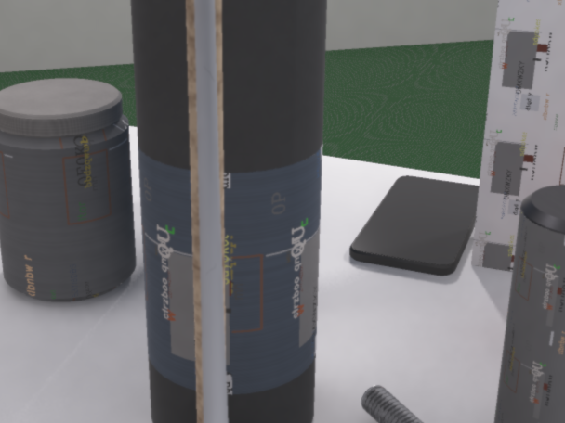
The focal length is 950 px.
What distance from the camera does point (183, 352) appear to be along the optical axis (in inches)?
17.90

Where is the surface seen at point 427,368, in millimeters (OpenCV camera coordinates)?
(83, 91, 553)

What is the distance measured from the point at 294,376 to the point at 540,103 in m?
0.262

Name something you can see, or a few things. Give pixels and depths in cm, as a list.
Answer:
- phone (419, 226): 71.1 cm
- can (563, 326): 43.6 cm
- jar (62, 187): 57.8 cm

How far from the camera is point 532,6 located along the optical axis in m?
0.591

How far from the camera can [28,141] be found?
569 millimetres

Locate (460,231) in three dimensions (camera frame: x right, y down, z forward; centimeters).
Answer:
(13.1, 1.5, 70.4)

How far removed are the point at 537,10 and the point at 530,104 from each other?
6.1 cm

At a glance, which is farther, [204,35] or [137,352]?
[137,352]

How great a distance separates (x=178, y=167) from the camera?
415mm

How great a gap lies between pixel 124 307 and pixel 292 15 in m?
0.282

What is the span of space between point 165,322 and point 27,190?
17.3cm

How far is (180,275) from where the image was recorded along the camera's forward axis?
0.438 meters

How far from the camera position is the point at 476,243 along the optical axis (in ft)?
2.179

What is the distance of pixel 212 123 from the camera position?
284 millimetres

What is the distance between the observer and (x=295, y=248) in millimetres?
441
